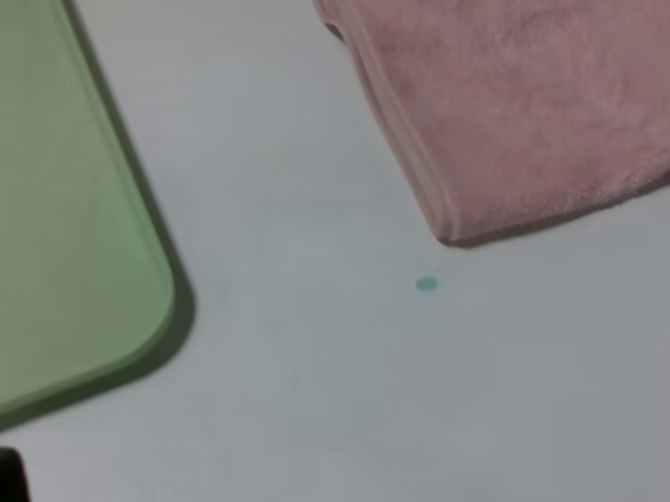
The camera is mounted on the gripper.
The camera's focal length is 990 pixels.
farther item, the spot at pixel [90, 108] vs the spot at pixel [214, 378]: The spot at pixel [90, 108]
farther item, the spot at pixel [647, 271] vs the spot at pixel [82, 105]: The spot at pixel [82, 105]
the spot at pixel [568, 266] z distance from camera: 16 inches
